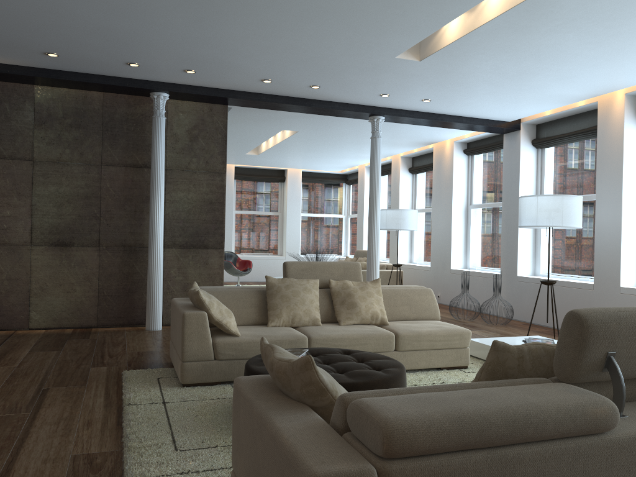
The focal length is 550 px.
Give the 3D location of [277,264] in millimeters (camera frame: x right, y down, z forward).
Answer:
(-1075, 697, 14553)

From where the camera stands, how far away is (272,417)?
5.76 feet

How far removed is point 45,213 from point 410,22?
472 centimetres

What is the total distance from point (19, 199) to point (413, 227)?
623cm

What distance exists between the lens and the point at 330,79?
6314mm

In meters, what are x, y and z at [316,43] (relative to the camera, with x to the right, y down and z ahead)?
(-0.01, -1.83, 5.18)

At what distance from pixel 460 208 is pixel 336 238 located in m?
5.78

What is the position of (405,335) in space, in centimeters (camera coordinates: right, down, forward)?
(75, 84, 475)

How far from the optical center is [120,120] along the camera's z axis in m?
6.84

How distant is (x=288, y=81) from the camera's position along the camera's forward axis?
645cm

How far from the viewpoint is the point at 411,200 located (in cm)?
1207

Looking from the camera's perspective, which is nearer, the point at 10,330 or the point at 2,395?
the point at 2,395

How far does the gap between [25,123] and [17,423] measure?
14.2 ft

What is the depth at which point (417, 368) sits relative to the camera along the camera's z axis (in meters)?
4.80

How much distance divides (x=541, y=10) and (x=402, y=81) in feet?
7.02

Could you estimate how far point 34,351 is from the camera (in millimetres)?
5372

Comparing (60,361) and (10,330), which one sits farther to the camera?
(10,330)

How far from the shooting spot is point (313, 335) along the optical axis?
450 cm

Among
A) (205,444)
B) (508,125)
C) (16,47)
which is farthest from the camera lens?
(508,125)

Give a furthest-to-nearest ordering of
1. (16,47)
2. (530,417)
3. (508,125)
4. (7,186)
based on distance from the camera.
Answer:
(508,125) > (7,186) > (16,47) > (530,417)

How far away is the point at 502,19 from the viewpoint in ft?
14.8

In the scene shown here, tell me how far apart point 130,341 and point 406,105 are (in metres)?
4.61
